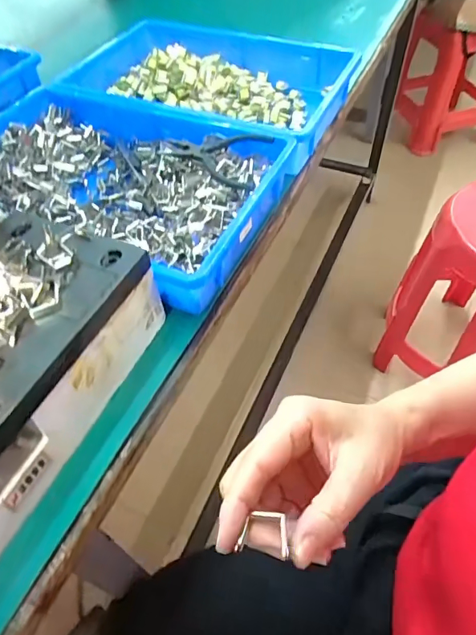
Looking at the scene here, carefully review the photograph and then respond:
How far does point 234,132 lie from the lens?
0.53 meters

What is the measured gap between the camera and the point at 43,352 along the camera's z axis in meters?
0.30

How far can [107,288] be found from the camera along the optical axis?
33.1 cm

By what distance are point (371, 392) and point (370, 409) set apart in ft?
3.29

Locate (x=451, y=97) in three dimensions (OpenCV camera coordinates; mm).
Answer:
(839, -862, 1765)

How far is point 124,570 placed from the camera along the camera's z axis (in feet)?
1.71

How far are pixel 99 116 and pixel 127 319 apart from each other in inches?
13.78

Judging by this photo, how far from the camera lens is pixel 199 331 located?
424 millimetres

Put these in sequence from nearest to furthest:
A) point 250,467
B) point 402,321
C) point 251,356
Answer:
point 250,467, point 402,321, point 251,356

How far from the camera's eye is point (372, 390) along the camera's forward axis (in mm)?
1230

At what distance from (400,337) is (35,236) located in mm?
915

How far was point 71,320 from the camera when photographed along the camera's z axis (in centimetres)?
31.2

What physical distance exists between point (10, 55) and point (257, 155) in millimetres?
427

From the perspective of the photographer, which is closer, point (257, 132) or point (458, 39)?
point (257, 132)

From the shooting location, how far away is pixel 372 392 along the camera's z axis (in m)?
1.22

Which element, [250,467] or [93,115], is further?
[93,115]

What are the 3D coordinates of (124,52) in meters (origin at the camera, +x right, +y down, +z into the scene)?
(-0.181, -0.421, 0.727)

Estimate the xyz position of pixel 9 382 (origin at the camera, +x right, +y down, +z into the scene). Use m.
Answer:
(-0.145, 0.041, 0.285)

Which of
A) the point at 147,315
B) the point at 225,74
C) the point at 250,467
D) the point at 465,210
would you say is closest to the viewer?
the point at 250,467

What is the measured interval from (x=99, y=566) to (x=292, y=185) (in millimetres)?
514

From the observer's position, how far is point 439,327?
1.33 metres

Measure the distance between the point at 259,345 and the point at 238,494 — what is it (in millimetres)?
1141

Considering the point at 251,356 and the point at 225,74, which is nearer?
the point at 225,74
